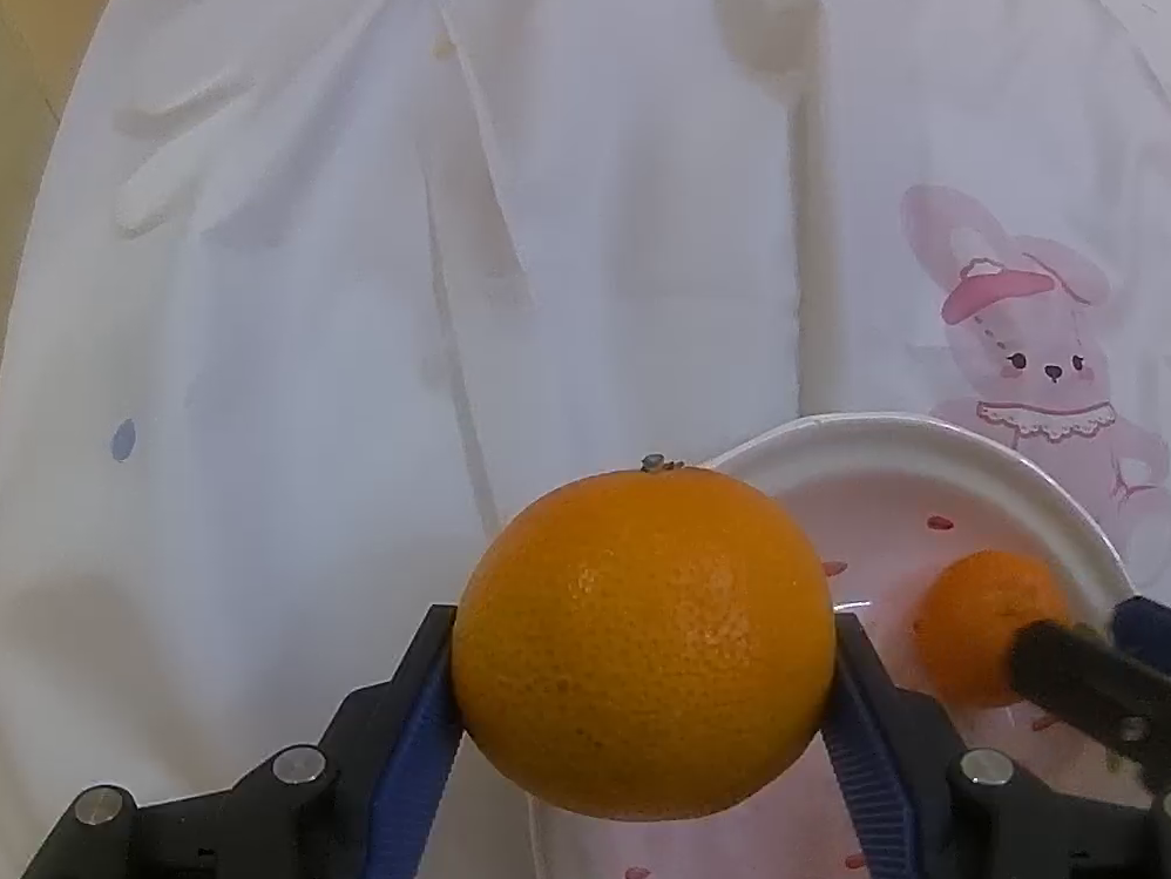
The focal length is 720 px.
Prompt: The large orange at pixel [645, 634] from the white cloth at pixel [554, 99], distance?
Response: Best guess: 0.198 m.

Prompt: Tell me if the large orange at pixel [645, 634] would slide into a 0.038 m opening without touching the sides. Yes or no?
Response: No

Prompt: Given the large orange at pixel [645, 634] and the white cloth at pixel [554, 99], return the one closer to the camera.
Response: That's the large orange.

